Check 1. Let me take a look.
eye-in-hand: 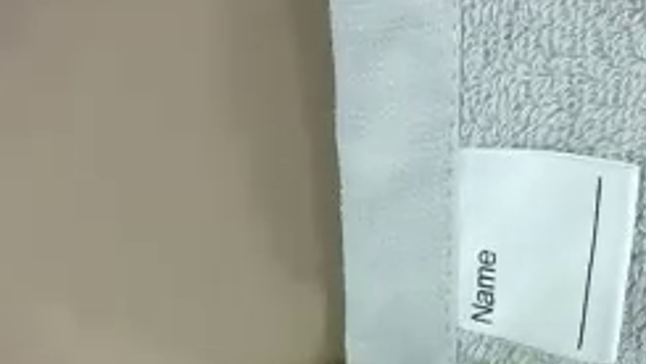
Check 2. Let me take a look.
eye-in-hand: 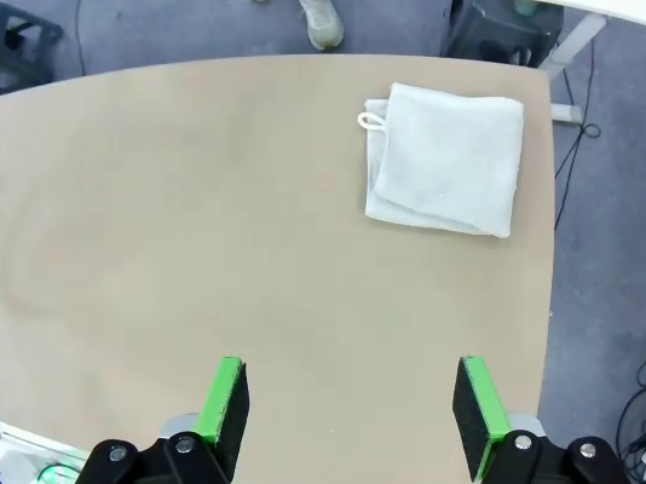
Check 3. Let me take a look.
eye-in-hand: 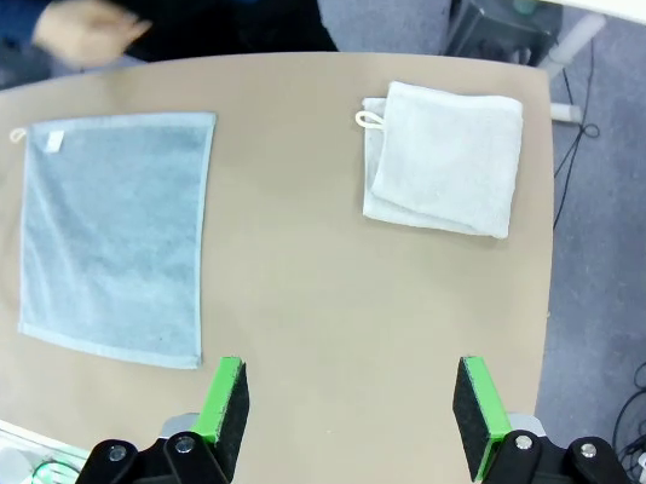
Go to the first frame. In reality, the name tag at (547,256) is 26 millimeters wide.
